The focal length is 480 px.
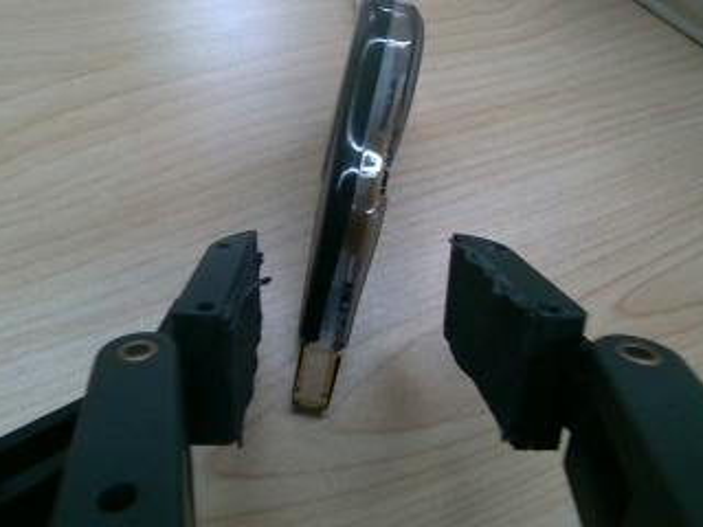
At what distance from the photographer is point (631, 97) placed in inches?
7.40

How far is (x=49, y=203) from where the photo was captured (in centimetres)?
12.3

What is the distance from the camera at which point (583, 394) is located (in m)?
0.07

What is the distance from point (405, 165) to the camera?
15.2 centimetres

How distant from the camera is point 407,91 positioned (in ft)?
0.32

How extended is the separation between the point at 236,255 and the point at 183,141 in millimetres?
74

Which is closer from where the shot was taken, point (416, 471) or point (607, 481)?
point (607, 481)

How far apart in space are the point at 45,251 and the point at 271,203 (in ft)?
0.20

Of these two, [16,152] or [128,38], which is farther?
[128,38]

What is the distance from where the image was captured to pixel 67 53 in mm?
150

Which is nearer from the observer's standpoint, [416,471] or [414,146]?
[416,471]

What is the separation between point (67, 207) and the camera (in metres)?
0.12

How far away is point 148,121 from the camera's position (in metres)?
0.14

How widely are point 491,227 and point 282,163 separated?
6.6 cm

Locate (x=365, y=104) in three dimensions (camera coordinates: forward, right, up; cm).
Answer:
(9.4, 0.3, 3.1)

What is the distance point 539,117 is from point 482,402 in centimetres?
10.6

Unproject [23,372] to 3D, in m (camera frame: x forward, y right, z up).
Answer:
(0.103, -0.076, -0.025)
